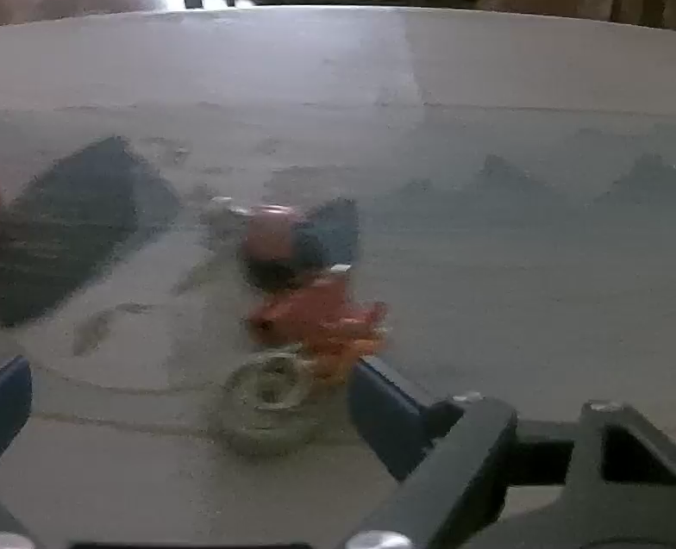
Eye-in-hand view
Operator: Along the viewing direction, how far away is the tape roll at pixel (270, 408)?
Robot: 299 mm
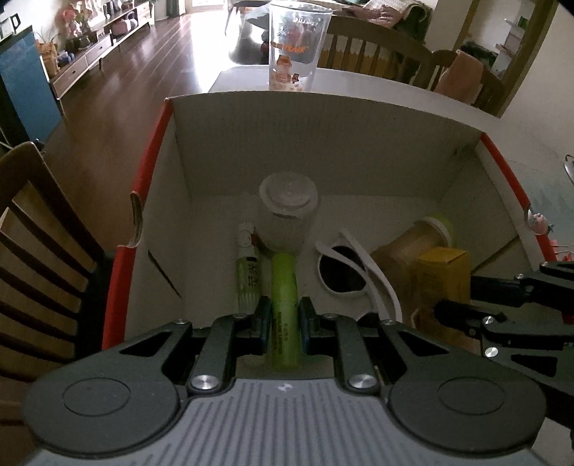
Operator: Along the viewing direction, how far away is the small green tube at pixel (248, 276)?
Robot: 194 mm
